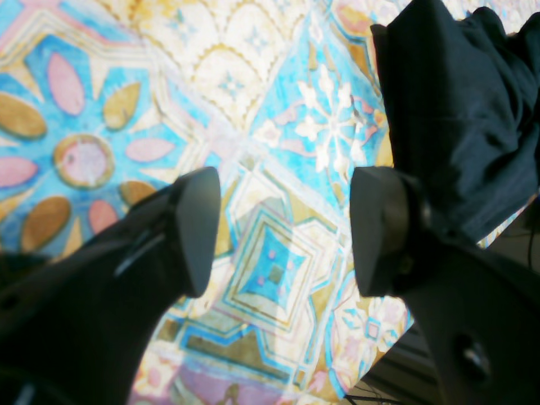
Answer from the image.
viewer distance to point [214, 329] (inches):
5.1
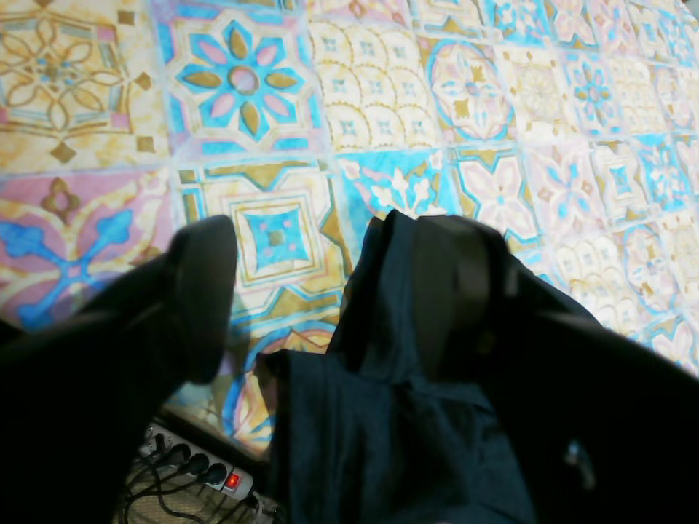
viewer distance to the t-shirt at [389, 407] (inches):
7.4
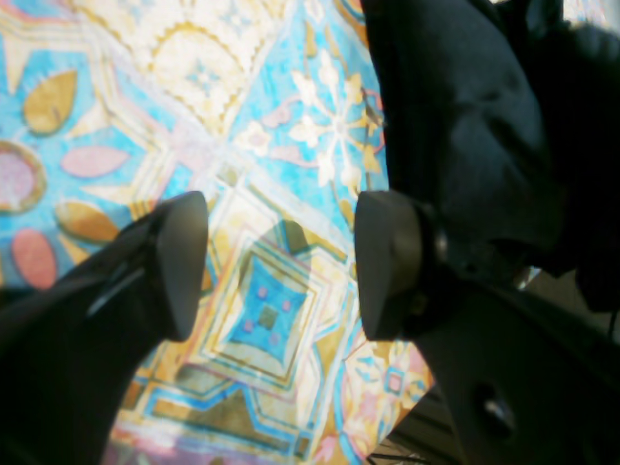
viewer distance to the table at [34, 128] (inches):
3.4
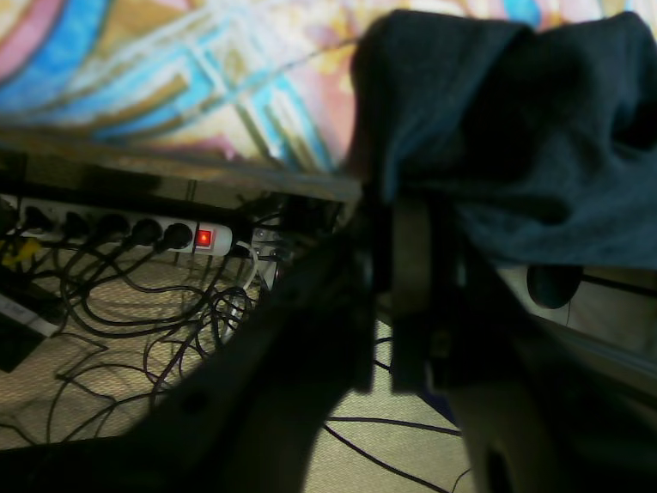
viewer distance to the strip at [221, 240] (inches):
30.7
